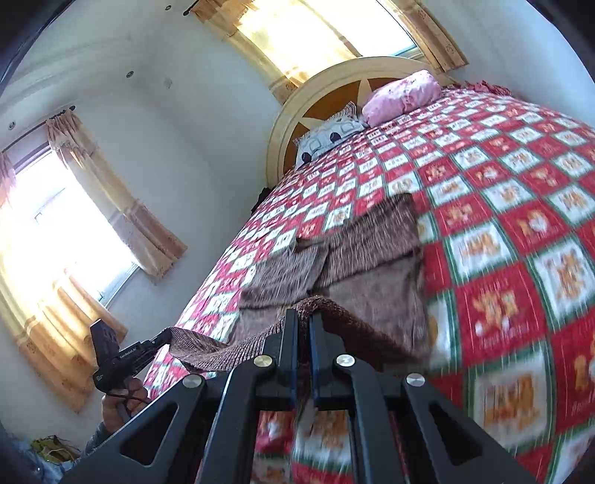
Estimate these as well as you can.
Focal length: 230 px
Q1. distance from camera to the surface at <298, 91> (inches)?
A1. The camera is separated from the surface at <298, 91> by 57.4 inches.

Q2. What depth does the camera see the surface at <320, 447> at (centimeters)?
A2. The camera is separated from the surface at <320, 447> by 17.6 centimeters.

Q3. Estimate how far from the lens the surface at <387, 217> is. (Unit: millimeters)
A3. The depth of the surface at <387, 217> is 403 millimeters.

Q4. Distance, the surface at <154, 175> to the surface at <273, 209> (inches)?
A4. In the real scene, the surface at <154, 175> and the surface at <273, 209> are separated by 54.4 inches, point to point.

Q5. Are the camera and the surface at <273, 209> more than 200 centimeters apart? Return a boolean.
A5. False

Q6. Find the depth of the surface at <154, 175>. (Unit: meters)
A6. The surface at <154, 175> lies at roughly 1.667 meters from the camera.

